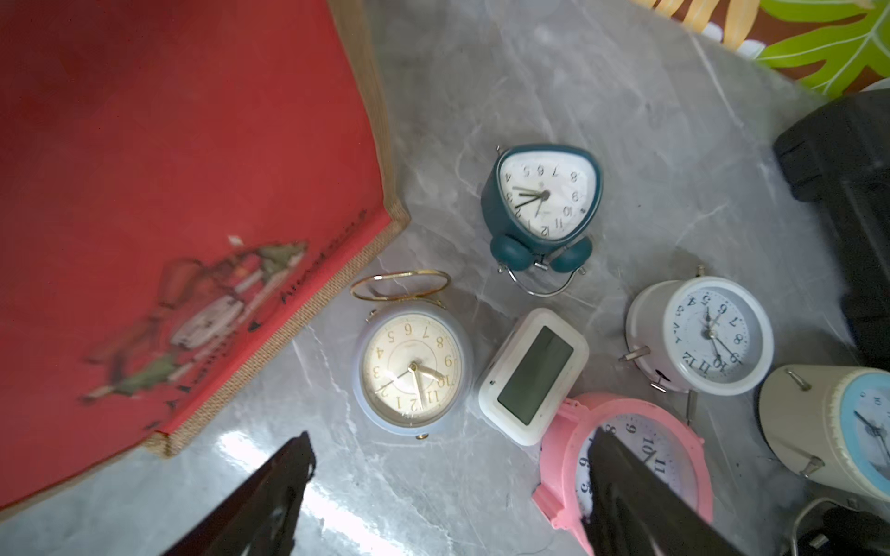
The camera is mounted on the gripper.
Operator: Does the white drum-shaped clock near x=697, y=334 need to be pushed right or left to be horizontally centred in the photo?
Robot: Left.
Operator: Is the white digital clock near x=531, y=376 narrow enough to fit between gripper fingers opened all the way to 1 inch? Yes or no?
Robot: No.
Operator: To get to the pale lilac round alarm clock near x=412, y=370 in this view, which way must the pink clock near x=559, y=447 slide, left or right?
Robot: Left.
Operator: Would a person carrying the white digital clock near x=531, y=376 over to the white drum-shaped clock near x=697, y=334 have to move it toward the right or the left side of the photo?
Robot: Right.
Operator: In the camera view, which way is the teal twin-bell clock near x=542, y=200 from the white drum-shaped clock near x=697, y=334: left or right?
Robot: Left.
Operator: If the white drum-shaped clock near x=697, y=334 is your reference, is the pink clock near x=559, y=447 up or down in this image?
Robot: Down.
